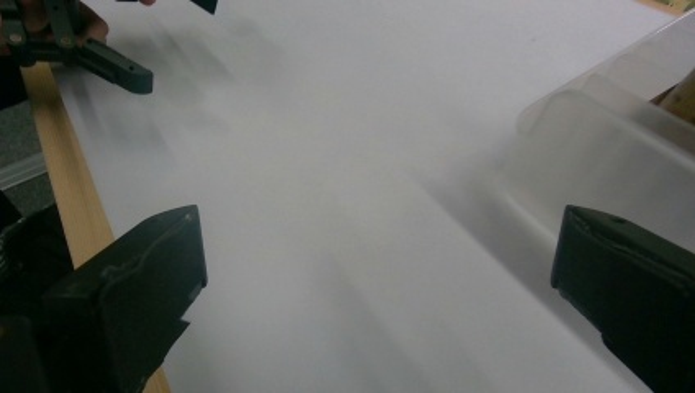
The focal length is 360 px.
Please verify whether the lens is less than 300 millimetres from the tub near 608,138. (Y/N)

Y

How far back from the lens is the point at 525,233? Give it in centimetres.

21.3 centimetres

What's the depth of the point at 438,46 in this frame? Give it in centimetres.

32.2 centimetres

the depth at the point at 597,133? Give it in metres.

0.150 metres

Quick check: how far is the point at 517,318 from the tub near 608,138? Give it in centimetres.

9.8 centimetres

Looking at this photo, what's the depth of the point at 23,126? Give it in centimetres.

117.8 centimetres

